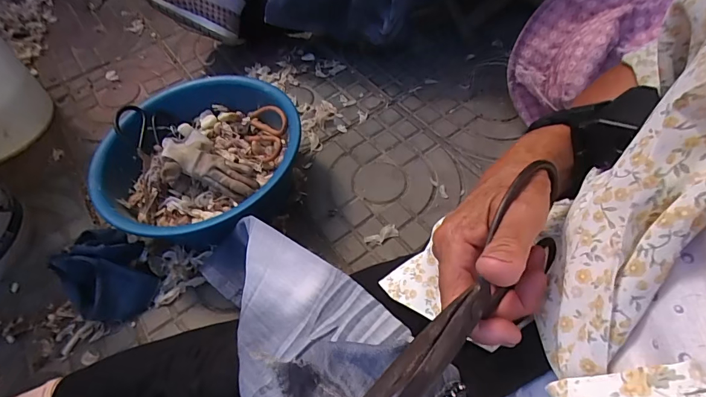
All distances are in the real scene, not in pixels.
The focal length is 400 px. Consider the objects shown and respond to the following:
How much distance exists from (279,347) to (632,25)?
2.009 ft

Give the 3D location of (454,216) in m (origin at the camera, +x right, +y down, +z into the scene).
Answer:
(0.061, 0.011, 0.243)

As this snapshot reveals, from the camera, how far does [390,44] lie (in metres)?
0.815

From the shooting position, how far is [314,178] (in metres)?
0.747

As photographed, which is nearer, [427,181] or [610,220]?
[610,220]

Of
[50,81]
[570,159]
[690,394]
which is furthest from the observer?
[50,81]

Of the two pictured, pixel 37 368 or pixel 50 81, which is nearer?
pixel 37 368

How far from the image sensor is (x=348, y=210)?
2.312ft

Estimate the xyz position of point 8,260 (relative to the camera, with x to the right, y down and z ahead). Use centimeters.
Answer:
(-60.9, 11.0, 71.0)

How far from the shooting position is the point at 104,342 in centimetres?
62.1

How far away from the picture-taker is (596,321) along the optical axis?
19.2 cm

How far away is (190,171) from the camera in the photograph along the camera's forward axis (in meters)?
0.620

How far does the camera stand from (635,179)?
0.656ft

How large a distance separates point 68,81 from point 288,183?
2.243 ft

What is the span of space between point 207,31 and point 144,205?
43.7cm

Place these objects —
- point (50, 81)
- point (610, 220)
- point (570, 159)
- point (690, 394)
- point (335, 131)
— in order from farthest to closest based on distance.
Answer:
point (50, 81) > point (335, 131) > point (570, 159) > point (610, 220) > point (690, 394)

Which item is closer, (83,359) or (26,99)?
(83,359)

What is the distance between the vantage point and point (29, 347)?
2.030 ft

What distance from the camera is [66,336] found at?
24.61 inches

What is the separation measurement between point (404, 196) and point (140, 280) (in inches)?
17.69

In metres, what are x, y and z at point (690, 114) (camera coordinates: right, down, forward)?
(0.147, -0.037, 0.175)

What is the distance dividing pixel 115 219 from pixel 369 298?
16.82 inches

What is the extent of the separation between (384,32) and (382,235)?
1.295 ft
